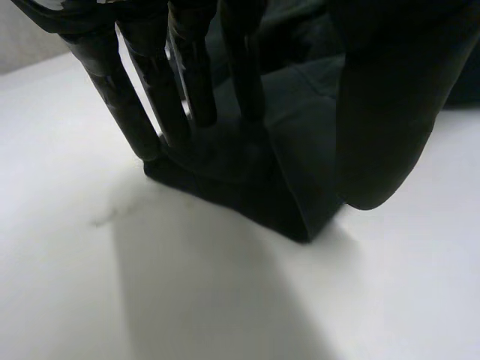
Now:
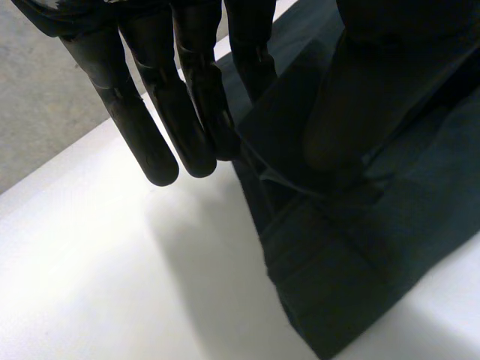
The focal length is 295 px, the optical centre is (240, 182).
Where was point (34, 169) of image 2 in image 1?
[45, 58]
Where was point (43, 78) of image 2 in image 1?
out of view
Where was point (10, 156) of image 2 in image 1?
[26, 39]
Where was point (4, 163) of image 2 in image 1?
[20, 44]
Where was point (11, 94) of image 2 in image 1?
out of view
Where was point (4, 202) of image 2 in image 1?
[16, 77]
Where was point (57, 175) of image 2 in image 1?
[67, 66]
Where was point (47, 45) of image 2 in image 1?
out of view
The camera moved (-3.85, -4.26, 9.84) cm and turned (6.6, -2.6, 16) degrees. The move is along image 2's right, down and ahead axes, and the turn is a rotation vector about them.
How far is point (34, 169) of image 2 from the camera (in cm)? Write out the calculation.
Match in image 1: (45, 58)
Lens distortion: small
Without the rotation = (45, 58) rotated by (-6.6, 2.6, -16) degrees = (49, 151)
Shift in y = 151 - 169 = -18 px
Pixels from centre = 151 - 182 = -31 px
Depth = (focal length × move down - pixels from centre × move ahead) / shift = (295 × (-4.26) - (-31) × 9.84) / (-18) = (-1256.7 - (-305.04)) / (-18) = -951.66 / (-18) = 52.9 cm
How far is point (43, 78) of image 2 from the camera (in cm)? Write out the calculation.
Match in image 1: out of view, so can't triangulate
Depth by eye ≈ 49.1 cm
